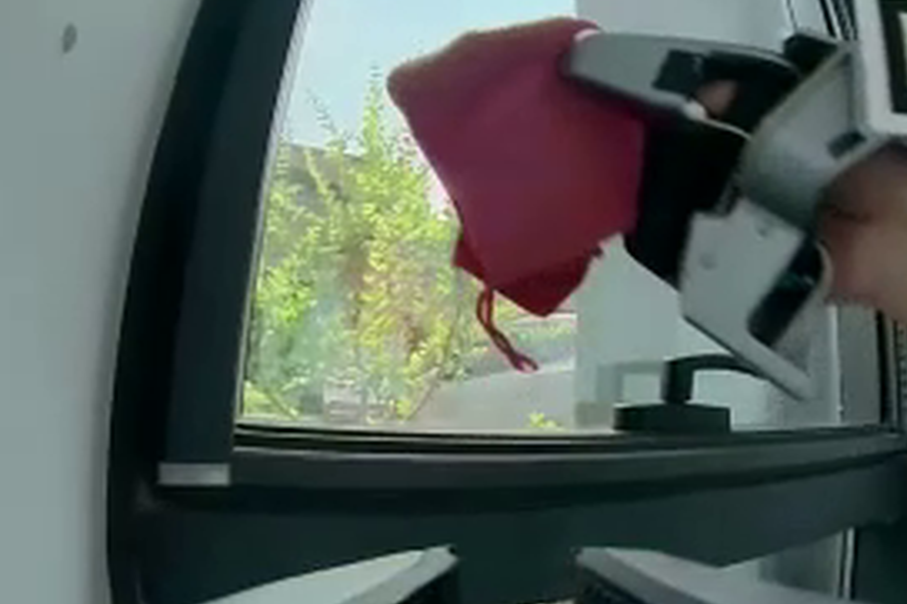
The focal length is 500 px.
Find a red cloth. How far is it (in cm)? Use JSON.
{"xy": [535, 161], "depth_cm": 21.7}
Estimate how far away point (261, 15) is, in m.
0.241
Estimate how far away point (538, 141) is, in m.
0.217
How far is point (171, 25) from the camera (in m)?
0.171
